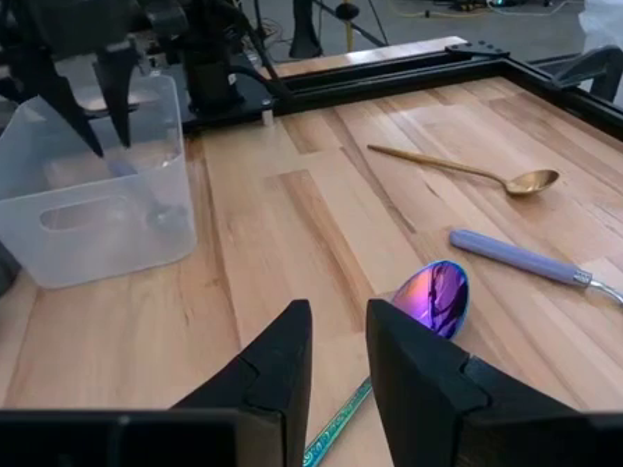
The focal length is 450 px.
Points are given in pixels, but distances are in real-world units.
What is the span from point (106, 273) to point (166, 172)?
0.096 metres

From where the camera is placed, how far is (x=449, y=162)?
0.428 metres

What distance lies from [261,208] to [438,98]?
11.62 inches

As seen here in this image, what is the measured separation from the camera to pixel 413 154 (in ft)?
1.462

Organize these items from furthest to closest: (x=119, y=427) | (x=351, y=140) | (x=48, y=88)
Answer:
(x=351, y=140) > (x=48, y=88) > (x=119, y=427)

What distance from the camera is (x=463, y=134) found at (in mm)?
478

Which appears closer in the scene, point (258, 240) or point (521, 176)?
point (258, 240)

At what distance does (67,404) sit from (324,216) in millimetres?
226

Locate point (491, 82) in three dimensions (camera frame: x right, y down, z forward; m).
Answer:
(0.230, -0.193, 0.582)

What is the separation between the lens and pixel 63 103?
34.1 cm

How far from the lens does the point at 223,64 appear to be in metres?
0.496

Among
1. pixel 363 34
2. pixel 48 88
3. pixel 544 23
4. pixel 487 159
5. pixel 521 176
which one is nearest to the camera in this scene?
pixel 48 88

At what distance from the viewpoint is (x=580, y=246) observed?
33.0cm

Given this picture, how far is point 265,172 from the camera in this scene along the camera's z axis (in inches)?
17.43

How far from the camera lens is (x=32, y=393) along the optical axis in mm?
260

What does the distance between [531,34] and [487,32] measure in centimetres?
31.5

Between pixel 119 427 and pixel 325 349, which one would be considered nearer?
pixel 119 427

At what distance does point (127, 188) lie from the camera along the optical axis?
11.54 inches

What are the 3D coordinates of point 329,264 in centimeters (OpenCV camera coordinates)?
(1.3, 2.2, 33.2)

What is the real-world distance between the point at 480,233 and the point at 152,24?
0.313 meters

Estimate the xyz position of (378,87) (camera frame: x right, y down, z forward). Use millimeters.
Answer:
(84, -183, 568)

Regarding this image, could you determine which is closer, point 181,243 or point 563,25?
point 181,243

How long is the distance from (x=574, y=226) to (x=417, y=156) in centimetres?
15.2
